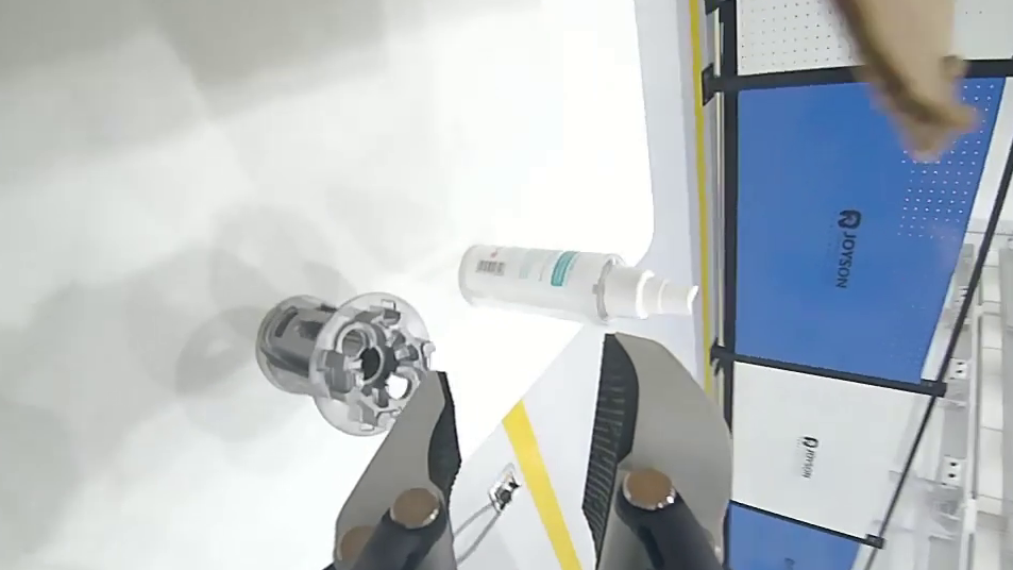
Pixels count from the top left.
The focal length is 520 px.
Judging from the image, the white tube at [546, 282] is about 0.136 m long.
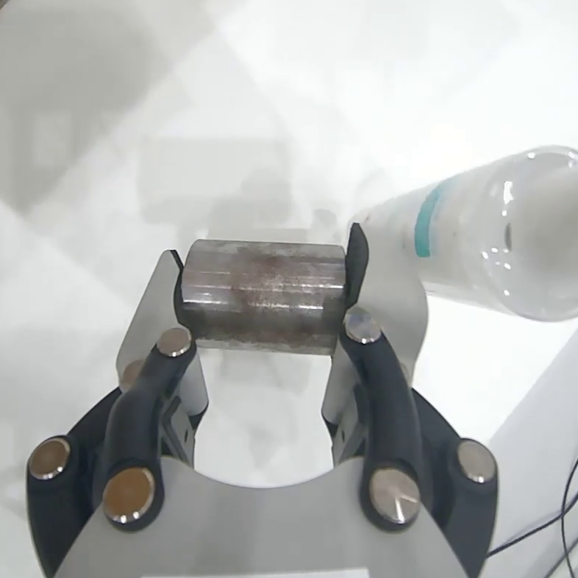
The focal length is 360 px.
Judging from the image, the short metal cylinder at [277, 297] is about 0.045 m long.
